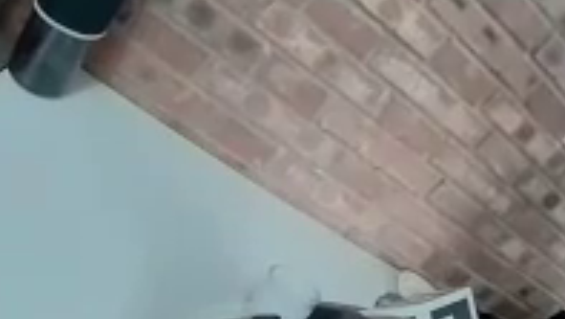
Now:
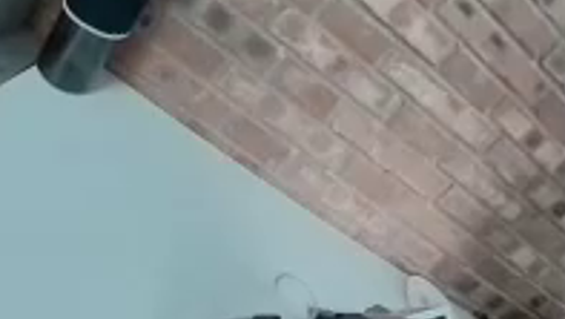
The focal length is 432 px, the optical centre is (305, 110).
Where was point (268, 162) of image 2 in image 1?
[254, 161]
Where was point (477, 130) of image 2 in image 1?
[468, 125]
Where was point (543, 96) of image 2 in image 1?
[535, 89]
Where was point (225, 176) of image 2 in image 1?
[210, 178]
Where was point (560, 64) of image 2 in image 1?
[553, 57]
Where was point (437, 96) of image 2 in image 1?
[428, 90]
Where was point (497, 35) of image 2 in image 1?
[490, 28]
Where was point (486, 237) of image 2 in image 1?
[476, 230]
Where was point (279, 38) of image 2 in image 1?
[265, 34]
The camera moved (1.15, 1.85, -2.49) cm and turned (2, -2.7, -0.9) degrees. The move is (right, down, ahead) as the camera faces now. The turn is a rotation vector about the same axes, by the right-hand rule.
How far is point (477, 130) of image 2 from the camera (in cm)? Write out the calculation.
Same point in image 1: (468, 125)
Lens distortion: too large to triangulate
Depth by eye ~ 68.3 cm
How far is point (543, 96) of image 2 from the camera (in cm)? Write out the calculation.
Same point in image 1: (535, 89)
Lens distortion: too large to triangulate
Depth by eye ~ 65.9 cm
